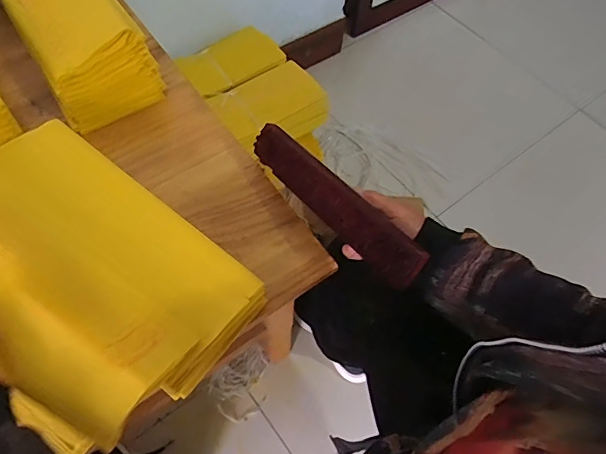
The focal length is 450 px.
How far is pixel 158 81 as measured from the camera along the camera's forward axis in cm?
61.6

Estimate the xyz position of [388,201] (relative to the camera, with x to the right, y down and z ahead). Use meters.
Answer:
(0.091, -0.027, 0.482)

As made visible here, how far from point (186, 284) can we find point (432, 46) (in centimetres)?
142.8

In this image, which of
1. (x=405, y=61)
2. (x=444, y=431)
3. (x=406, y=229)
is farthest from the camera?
(x=405, y=61)

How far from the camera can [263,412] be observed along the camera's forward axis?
0.870 metres

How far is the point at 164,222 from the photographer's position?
0.455m

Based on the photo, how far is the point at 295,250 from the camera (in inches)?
20.99

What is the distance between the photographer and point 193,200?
55.1 centimetres

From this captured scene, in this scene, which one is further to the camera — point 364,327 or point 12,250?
point 364,327

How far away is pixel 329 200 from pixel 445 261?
13.5cm

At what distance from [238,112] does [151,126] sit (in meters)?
0.279

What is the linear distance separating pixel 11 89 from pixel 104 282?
404 millimetres

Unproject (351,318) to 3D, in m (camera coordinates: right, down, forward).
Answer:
(0.060, 0.115, 0.563)

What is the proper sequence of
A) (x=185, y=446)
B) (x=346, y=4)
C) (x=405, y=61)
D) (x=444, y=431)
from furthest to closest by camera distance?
(x=405, y=61) > (x=346, y=4) > (x=185, y=446) > (x=444, y=431)

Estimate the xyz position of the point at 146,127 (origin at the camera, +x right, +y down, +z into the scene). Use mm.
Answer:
(-210, -135, 608)

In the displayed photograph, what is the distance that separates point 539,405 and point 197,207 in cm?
40.4

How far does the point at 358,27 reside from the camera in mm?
1317

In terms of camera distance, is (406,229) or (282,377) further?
(282,377)

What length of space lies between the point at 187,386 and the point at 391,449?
20.2 centimetres

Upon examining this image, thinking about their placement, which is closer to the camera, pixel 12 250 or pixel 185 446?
pixel 12 250

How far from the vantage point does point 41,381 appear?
0.348m

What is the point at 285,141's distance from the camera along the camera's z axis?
1.742 ft

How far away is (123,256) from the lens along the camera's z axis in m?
0.420
